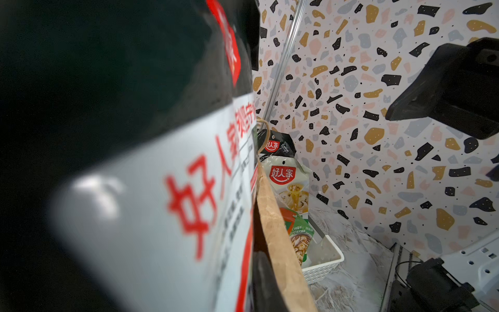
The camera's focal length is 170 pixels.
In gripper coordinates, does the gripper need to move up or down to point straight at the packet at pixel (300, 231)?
down

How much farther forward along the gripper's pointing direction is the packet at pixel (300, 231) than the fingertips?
22.2 cm

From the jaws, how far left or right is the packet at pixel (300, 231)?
12.1 cm to the right

